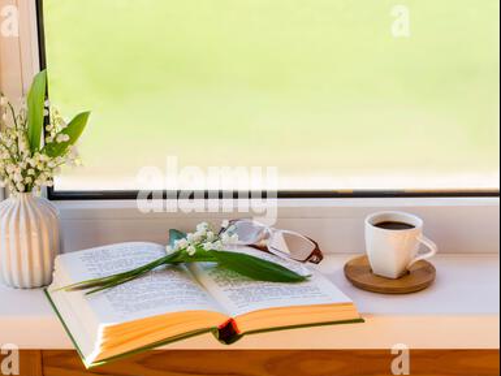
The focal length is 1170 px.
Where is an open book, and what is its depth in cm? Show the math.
Pixel: (181, 302)
Opposite edges: (51, 302), (353, 305)
Span in pixels = √((353 - 51)² + (305 - 302)²) = 302 px
Physical span ≈ 28.1 cm
Distance from the camera = focal length · physical span / span in pixels = 1170 · 28.1 / 302 = 108.9 cm
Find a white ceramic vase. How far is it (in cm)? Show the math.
Pixel: (25, 241)
Opposite edges: (24, 288), (26, 193)
Span in pixels = √((26 - 24)² + (288 - 193)²) = 95 px
Physical span ≈ 9.6 cm
Distance from the camera = focal length · physical span / span in pixels = 1170 · 9.6 / 95 = 118.2 cm
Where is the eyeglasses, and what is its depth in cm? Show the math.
Pixel: (276, 241)
Opposite edges: (221, 229), (323, 256)
Span in pixels = √((323 - 221)² + (256 - 229)²) = 106 px
Physical span ≈ 10.9 cm
Distance from the camera = focal length · physical span / span in pixels = 1170 · 10.9 / 106 = 120.3 cm
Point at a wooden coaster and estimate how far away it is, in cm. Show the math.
Pixel: (389, 285)
Opposite edges: (345, 275), (433, 279)
Span in pixels = √((433 - 345)² + (279 - 275)²) = 88 px
Physical span ≈ 9.0 cm
Distance from the camera = focal length · physical span / span in pixels = 1170 · 9.0 / 88 = 119.7 cm
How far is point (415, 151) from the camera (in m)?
1.287
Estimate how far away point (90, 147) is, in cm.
129.9
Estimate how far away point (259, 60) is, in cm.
126.4
